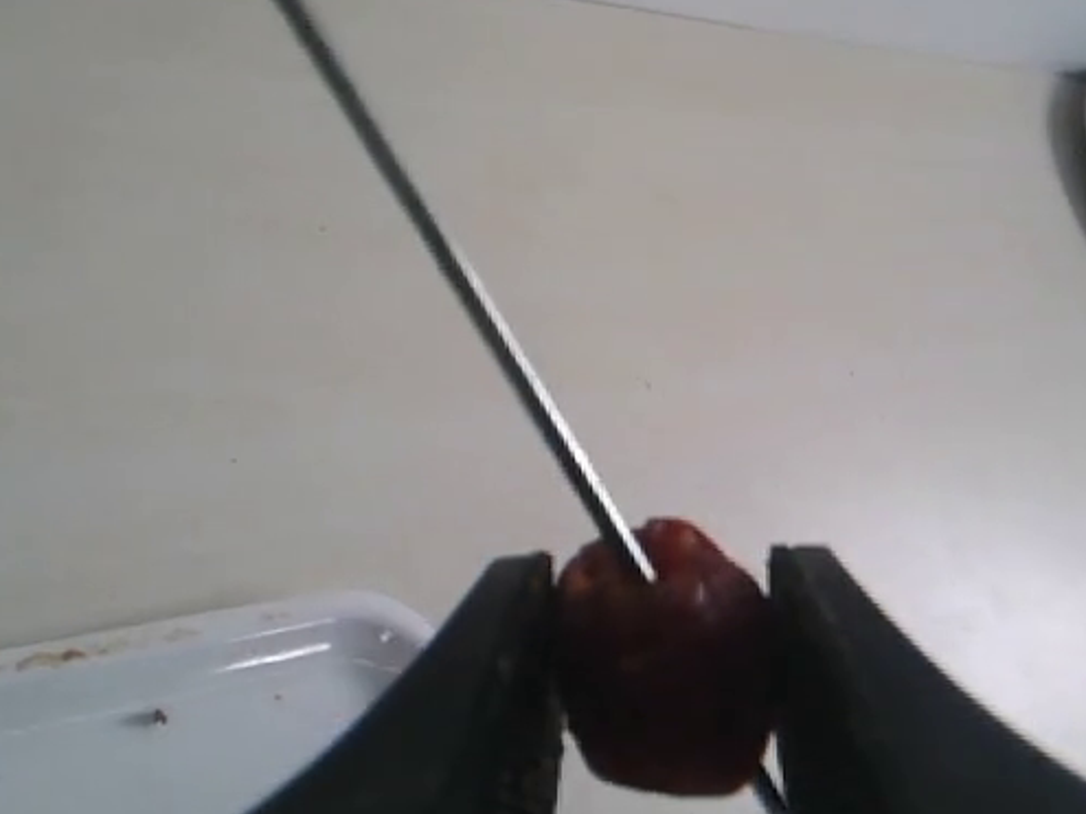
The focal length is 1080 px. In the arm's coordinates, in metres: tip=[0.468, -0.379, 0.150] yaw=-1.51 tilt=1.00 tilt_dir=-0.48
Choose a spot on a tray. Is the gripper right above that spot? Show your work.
Tray: pixel (104, 753)
Spot straight below the gripper: (657, 632)
Offset right in the picture ≈ -0.011 m
Offset up in the picture ≈ 0.000 m
Picture right, in the arm's axes = (cos(yaw), sin(yaw)) = (cos(-1.51), sin(-1.51)) = (0.061, -0.998)
Picture up, in the arm's axes = (-sin(yaw), cos(yaw)) = (0.998, 0.061)
Move = offset right · picture right + offset up · picture up = -0.011 · (0.061, -0.998) + 0.000 · (0.998, 0.061) = (-0.001, 0.011) m
Target = tip + move = (0.468, -0.379) + (-0.001, 0.011) = (0.467, -0.368) m
Length of the move = √((-0.001)² + 0.011²) = 0.011 m
Lined up (within 0.02 m)? 0.011 < 0.02, so yes
